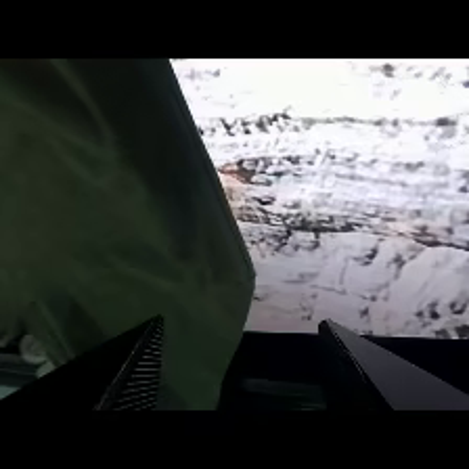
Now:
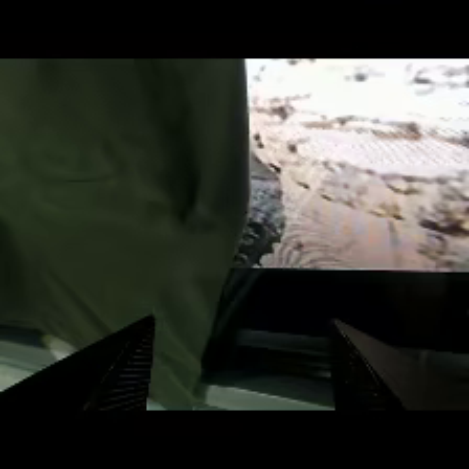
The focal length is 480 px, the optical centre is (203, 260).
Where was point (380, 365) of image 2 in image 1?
on the gripper
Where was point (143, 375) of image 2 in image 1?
on the gripper
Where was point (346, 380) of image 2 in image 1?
on the gripper
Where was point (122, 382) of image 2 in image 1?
on the gripper
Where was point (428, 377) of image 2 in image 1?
on the gripper
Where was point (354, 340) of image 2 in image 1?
on the gripper
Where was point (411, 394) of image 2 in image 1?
on the gripper
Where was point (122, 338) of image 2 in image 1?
on the gripper
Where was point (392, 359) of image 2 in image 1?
on the gripper
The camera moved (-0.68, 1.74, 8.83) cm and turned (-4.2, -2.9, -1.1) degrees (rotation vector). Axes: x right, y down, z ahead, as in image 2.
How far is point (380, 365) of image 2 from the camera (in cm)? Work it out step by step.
Match in image 1: it moves with the camera, so can't triangulate
Depth by eye ≈ 12.3 cm
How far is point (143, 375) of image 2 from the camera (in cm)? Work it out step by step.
Match in image 1: it moves with the camera, so can't triangulate
Depth by eye ≈ 15.3 cm
